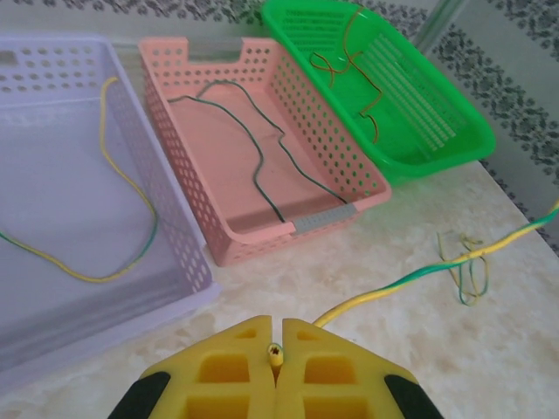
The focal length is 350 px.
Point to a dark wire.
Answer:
(261, 157)

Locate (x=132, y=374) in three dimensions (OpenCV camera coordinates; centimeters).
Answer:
(-12.0, 13.8, 28.8)

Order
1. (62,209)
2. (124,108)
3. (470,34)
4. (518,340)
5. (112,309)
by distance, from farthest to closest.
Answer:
(470,34), (518,340), (124,108), (62,209), (112,309)

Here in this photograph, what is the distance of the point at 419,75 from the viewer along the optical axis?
1.928 feet

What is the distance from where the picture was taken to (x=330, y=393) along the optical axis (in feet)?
0.195

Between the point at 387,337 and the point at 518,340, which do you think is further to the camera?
the point at 518,340

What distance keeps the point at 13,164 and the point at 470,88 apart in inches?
31.76

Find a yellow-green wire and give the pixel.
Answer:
(128, 180)

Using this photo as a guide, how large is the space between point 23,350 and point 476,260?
0.545m

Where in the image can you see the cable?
[410, 279]

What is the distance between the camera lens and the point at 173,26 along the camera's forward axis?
549 mm

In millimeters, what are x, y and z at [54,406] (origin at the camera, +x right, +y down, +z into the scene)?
(-168, 149, 261)

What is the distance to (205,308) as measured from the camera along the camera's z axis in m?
0.338

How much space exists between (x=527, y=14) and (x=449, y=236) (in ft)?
1.475

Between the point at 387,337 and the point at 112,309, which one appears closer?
the point at 112,309

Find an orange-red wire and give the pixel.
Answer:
(349,61)

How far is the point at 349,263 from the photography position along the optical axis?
16.63 inches

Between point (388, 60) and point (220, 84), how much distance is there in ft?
1.068

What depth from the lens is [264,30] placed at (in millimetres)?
617

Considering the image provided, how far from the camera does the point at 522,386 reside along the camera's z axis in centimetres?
40.1

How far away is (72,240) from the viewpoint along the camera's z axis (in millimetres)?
333
